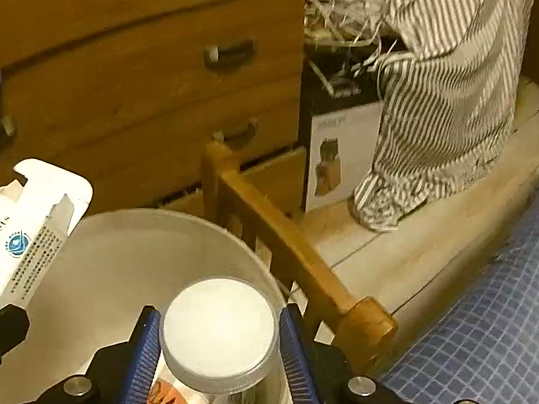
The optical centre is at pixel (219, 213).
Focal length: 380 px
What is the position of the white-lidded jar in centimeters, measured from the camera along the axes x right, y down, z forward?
(-0.1, 3.6, 11.6)
